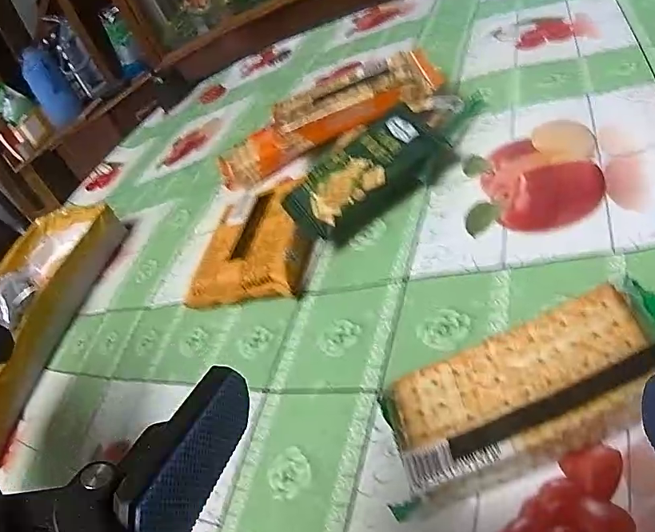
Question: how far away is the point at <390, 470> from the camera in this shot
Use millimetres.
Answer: ~166 millimetres

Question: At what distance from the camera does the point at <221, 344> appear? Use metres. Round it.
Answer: ~0.27 metres

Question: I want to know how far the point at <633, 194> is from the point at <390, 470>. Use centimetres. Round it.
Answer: ~16 centimetres

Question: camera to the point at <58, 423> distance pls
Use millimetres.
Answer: ~301 millimetres

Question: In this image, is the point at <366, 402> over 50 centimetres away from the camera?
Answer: No

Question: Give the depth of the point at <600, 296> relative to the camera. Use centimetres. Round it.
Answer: ~15 centimetres

